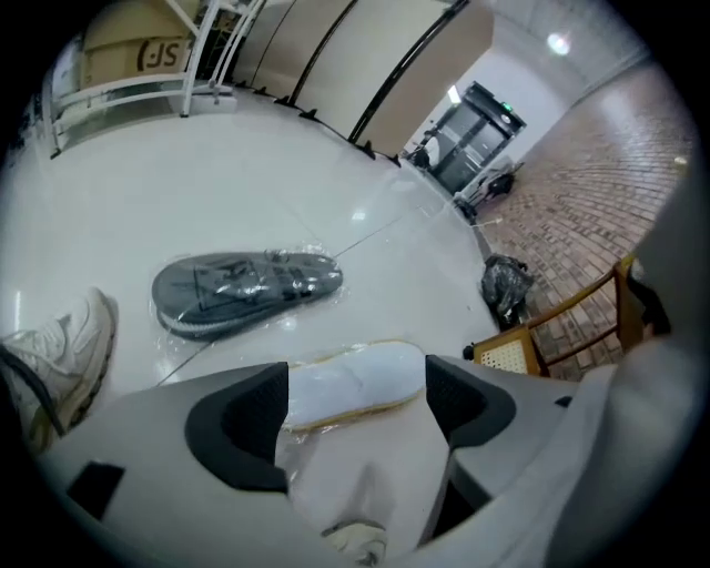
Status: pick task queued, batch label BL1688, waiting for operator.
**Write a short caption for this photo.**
Gripper over wrapped footwear on a floor

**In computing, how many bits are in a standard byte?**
Eight

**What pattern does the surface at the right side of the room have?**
It has a brick pattern with rows of brownish blocks and visible joints.

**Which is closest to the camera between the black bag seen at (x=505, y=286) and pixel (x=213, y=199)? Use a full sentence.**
In the depth comparison of the black bag seen at (x=505, y=286) and pixel (x=213, y=199), the closer one is pixel (x=213, y=199).

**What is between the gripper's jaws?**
A white, sole-shaped item in clear plastic

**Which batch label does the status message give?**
BL1688

